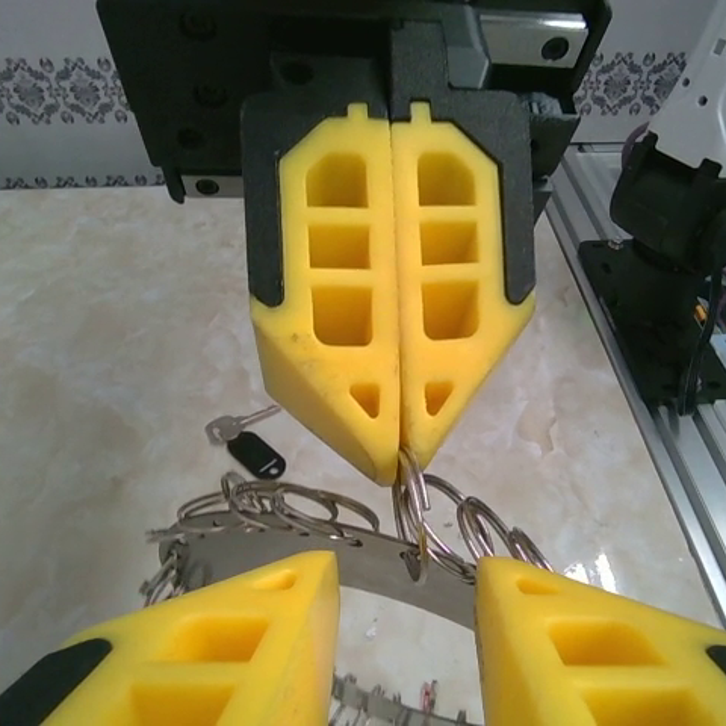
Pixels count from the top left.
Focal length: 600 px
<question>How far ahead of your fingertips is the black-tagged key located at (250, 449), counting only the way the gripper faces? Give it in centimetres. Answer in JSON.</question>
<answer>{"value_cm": 26.7}</answer>
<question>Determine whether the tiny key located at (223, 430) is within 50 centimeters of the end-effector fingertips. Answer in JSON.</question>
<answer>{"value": true}</answer>
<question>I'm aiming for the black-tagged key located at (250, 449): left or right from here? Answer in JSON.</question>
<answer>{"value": "left"}</answer>
